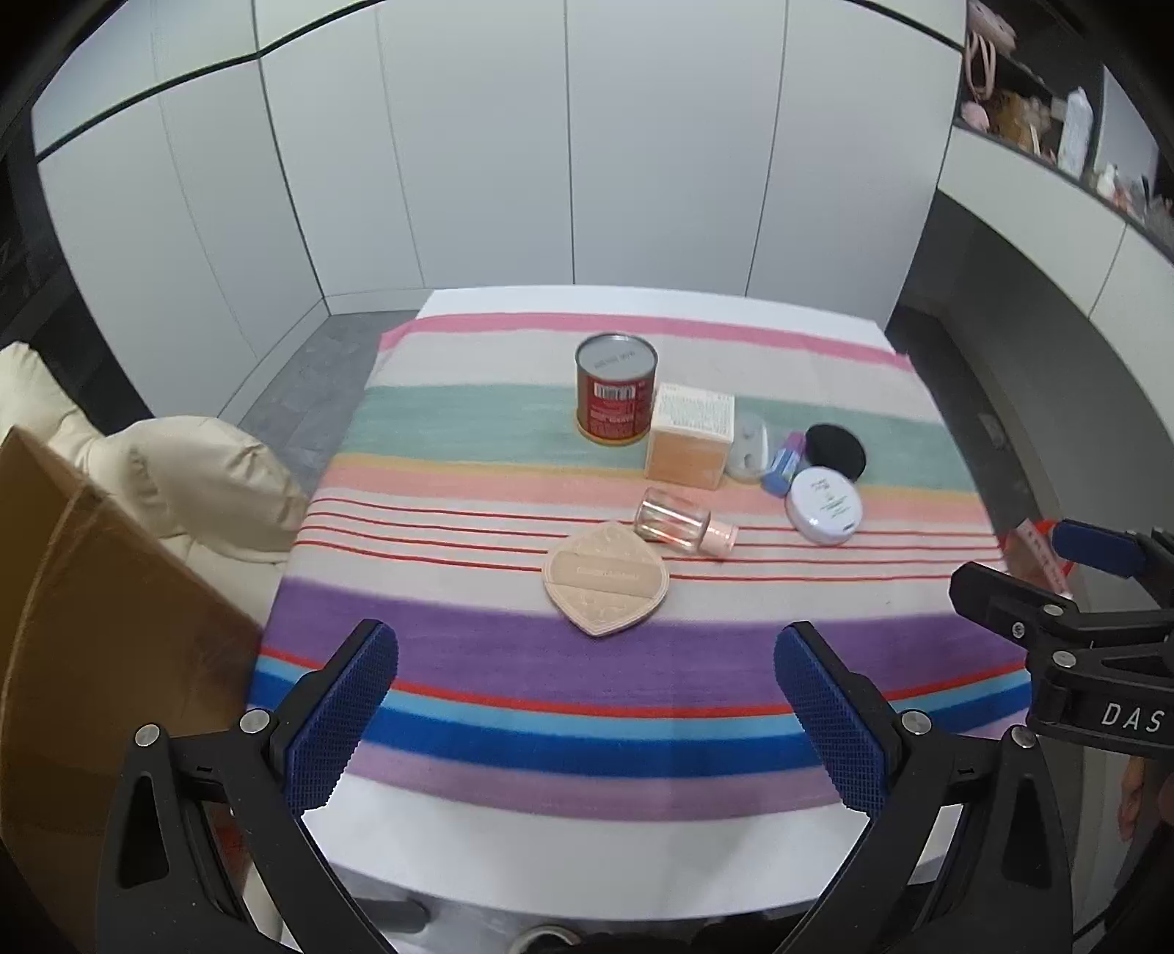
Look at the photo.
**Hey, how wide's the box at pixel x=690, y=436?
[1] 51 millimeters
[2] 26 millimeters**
1

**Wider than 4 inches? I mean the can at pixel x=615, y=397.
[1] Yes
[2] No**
2

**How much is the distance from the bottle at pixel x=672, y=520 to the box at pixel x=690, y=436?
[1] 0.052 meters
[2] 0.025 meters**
1

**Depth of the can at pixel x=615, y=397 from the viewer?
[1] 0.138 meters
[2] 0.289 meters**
2

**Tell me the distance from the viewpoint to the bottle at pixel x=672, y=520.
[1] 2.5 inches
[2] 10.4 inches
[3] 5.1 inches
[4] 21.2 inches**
2

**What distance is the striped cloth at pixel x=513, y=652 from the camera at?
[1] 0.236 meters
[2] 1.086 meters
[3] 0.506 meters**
1

